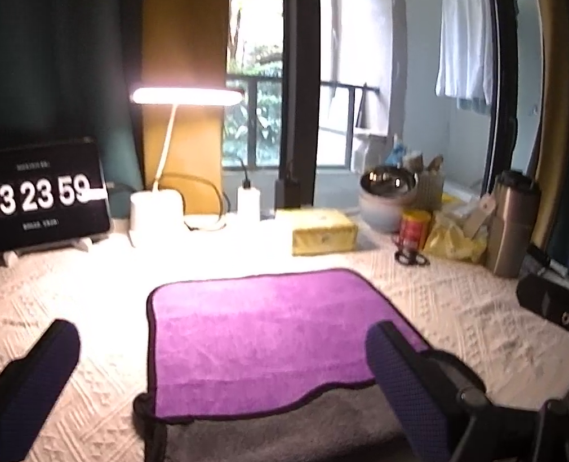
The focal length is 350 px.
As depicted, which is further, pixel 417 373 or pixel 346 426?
pixel 346 426

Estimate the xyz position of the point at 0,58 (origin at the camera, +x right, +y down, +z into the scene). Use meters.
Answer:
(-0.469, -0.304, 0.384)

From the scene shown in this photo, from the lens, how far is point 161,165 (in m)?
0.558

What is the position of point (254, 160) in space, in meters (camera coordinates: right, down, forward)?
(-0.213, -0.517, 2.489)

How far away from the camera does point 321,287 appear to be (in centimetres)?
46.3

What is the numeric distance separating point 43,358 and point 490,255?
620mm

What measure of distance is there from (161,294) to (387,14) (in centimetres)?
254.6

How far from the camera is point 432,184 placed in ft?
2.275

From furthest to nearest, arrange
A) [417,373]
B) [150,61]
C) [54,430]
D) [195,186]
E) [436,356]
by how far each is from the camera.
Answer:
[195,186]
[150,61]
[436,356]
[54,430]
[417,373]

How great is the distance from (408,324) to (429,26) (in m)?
2.544

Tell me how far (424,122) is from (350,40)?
2.938 ft

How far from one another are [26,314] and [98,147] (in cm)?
33.4

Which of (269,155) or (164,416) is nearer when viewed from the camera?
(164,416)

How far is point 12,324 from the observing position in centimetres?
29.2

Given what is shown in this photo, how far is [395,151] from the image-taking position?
73.3 centimetres

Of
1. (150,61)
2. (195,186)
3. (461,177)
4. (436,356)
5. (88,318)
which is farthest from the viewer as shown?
(461,177)

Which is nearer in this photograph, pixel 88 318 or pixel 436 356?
pixel 436 356

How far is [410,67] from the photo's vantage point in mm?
2233

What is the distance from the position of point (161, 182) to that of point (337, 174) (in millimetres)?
1997

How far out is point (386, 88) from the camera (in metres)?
2.310

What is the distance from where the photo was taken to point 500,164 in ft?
3.557

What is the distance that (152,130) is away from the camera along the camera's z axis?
0.546 meters

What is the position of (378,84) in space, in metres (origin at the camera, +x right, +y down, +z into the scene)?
(0.743, -1.082, 2.377)
